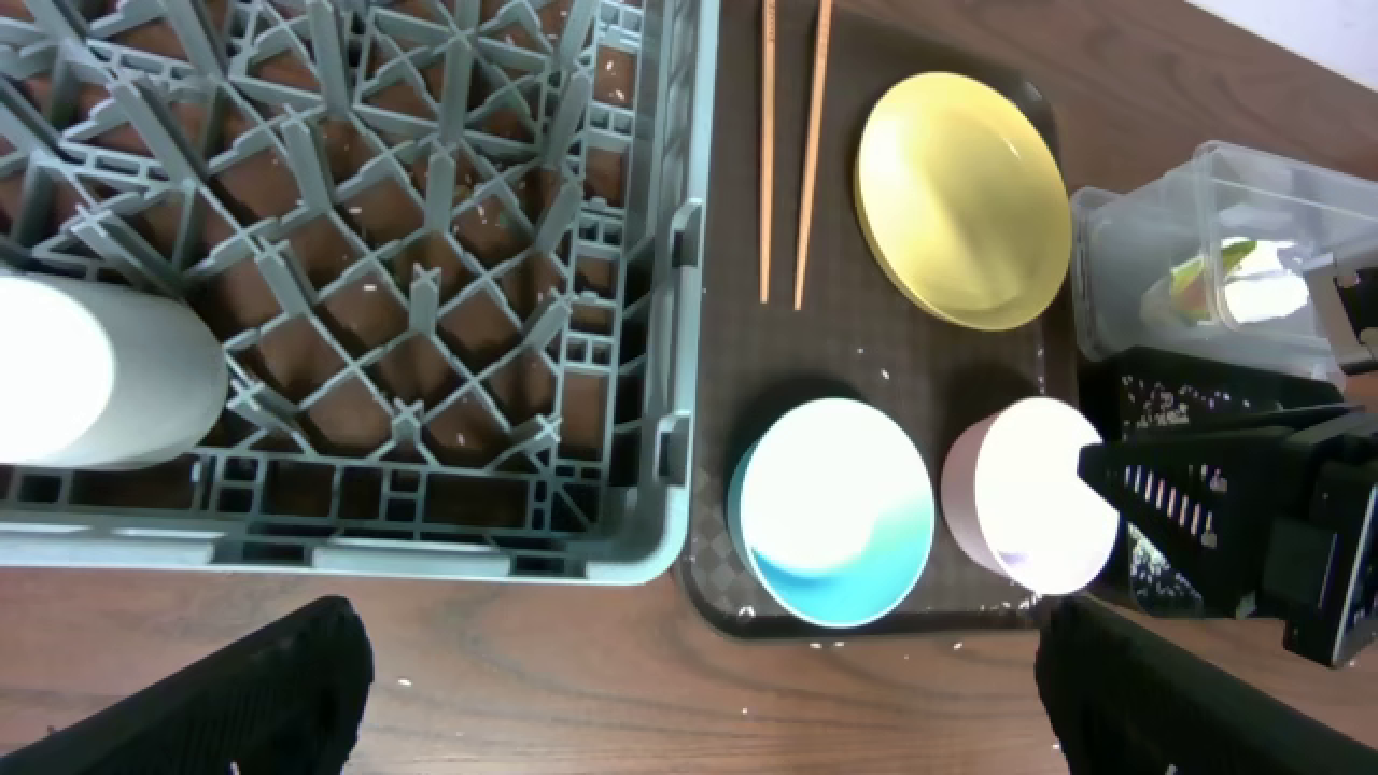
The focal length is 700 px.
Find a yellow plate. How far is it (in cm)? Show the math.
Position in the image: (963, 214)
Endpoints: (963, 78), (963, 323)
Apparent size = 323 - 78 = 245 px
Physical size ≈ 17.7 cm
Depth = focal length × physical size / apparent size = 700 × 17.7 / 245 = 50.6 cm
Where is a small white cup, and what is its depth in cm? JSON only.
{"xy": [113, 358], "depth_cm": 22.2}
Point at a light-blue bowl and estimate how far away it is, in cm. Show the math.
Position in the image: (830, 491)
Endpoints: (761, 437), (912, 588)
Apparent size = √((912 - 761)² + (588 - 437)²) = 214 px
Physical size ≈ 11.6 cm
Depth = focal length × physical size / apparent size = 700 × 11.6 / 214 = 37.9 cm
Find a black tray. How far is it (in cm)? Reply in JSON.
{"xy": [858, 347], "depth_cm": 44.5}
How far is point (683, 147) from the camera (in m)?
0.32
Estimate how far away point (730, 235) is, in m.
0.42
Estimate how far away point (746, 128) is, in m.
0.43
